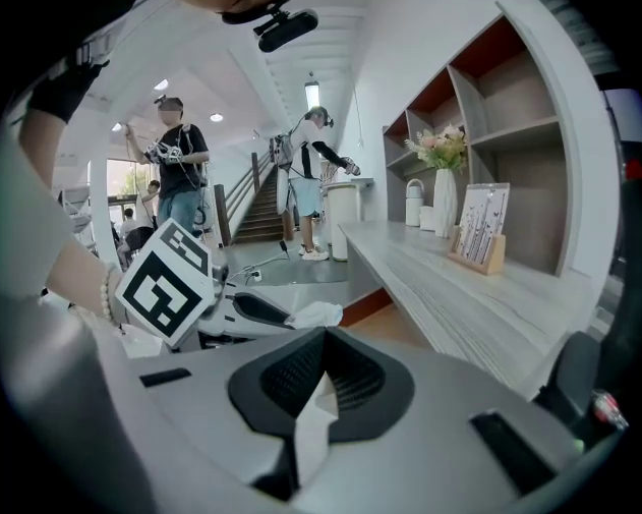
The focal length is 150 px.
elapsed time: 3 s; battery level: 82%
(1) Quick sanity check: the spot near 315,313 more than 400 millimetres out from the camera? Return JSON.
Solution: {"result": false}
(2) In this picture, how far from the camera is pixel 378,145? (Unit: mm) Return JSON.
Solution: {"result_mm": 1086}
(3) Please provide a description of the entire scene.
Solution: The photo shows a bright indoor space with white walls, viewed through a wide-angle lens above a grey gripper. On the right, a counter beneath built-in shelves holds a vase of flowers, a white bottle and a card on a wooden stand. On the left and in the centre, people wearing equipment stand near a staircase, and a white block with a black-and-white square marker is close to the camera.
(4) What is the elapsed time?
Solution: 3 s
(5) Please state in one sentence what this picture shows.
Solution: The picture shows a wide-angle view from a gripper in a white room, with people wearing equipment near a staircase and a counter with a vase of flowers beneath shelves.
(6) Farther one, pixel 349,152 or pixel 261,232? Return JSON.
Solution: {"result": "pixel 261,232"}
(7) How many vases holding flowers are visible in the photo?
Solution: One vase
